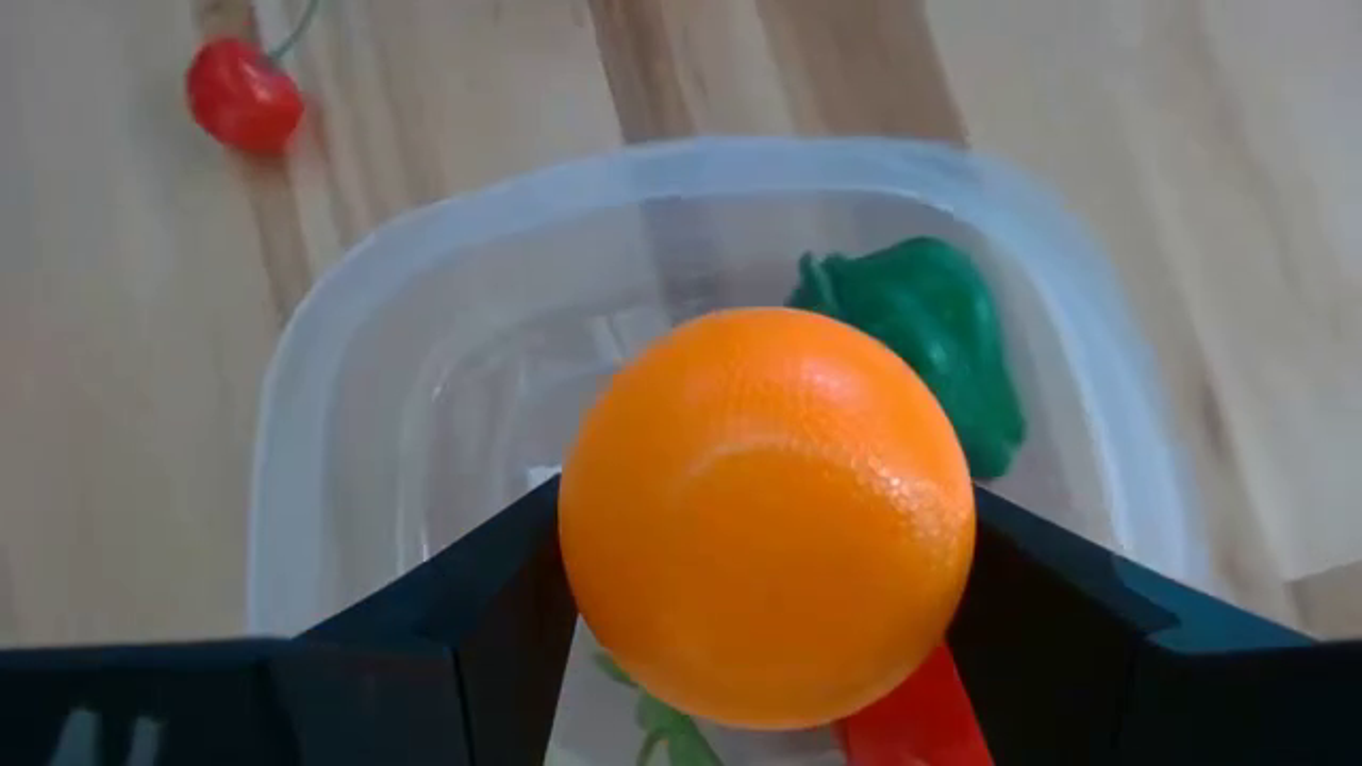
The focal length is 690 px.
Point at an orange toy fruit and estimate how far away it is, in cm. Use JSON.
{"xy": [769, 511], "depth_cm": 7.2}
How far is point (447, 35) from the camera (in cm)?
17.6
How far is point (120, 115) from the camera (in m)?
0.174
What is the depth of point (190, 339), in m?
0.169
